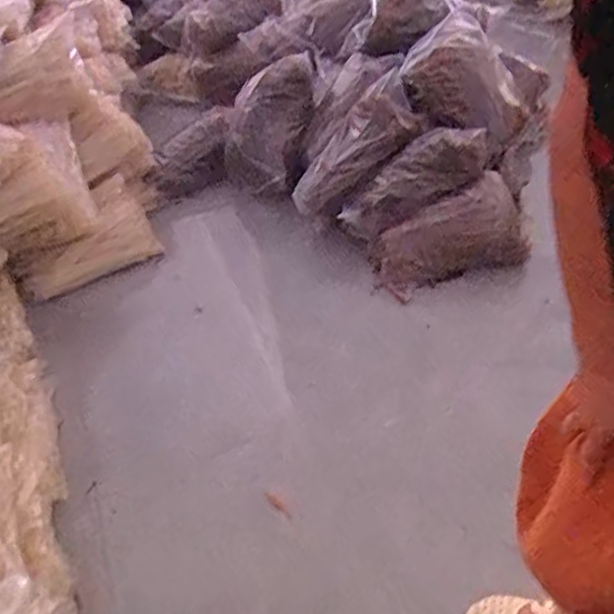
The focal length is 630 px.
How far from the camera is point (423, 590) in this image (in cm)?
111.3

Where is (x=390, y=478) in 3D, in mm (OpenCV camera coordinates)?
(170, 350, 1286)

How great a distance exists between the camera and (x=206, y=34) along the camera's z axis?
2205mm

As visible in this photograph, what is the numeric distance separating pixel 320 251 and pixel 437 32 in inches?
28.40

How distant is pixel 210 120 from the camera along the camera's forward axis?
6.741 feet

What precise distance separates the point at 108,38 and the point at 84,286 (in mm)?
1008

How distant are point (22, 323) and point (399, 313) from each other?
0.950 meters

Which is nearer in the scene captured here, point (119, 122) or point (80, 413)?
point (80, 413)

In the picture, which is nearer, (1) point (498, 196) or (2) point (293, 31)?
(1) point (498, 196)

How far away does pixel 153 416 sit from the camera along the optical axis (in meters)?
1.471

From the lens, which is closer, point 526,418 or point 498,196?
point 526,418

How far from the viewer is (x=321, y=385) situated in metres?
1.469

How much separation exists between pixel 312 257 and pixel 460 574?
0.871 meters

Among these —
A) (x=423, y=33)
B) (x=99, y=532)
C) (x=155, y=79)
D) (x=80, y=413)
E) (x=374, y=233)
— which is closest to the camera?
(x=99, y=532)

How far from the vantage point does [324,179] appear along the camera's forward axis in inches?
64.69

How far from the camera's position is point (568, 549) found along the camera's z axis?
73.9cm

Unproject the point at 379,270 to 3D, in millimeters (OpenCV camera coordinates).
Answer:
(184, -91, 1597)

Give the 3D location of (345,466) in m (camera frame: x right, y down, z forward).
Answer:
(0.079, 0.331, 1.307)

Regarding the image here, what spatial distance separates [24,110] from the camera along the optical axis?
1.691m

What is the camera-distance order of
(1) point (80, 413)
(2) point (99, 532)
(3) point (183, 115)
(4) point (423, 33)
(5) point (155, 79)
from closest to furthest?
(2) point (99, 532) < (1) point (80, 413) < (4) point (423, 33) < (3) point (183, 115) < (5) point (155, 79)

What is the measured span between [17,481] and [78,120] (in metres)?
1.079

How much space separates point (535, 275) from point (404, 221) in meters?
0.348

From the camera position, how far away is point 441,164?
5.353 feet
